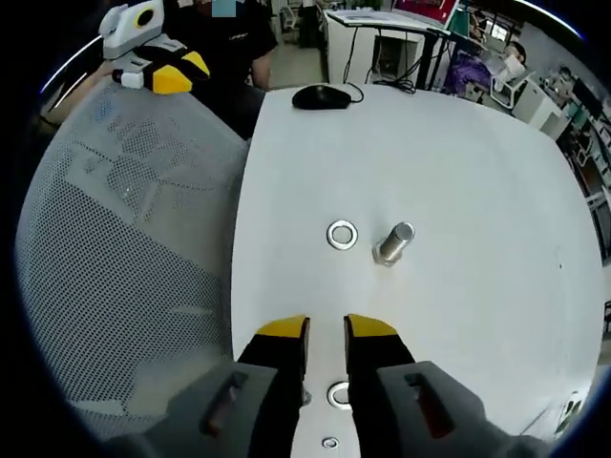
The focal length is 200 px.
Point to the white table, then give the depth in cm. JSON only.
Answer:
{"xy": [459, 144], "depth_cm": 29.4}

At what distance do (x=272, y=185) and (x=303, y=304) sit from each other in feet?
0.538

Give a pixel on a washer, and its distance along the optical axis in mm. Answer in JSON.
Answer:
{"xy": [340, 393], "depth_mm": 162}

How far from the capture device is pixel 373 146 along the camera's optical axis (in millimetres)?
293

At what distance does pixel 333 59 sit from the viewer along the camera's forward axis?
4.790 feet

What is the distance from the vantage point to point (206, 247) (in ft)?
0.799

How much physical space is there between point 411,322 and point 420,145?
0.277 meters

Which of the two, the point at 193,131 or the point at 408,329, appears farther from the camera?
the point at 193,131

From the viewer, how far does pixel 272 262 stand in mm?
228

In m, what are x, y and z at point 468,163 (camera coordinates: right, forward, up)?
(0.269, 0.274, 0.115)

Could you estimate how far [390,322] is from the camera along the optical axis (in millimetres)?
192

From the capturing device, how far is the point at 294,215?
0.251 m

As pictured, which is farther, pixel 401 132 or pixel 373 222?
pixel 401 132

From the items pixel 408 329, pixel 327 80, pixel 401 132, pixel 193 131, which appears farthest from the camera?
pixel 327 80

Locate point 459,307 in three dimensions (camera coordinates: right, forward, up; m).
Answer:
(0.172, 0.187, -0.097)

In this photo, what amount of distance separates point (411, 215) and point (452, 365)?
0.205 metres

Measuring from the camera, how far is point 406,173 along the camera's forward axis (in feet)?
0.882

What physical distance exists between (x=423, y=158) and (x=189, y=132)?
0.355 m

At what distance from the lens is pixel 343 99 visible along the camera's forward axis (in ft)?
1.076
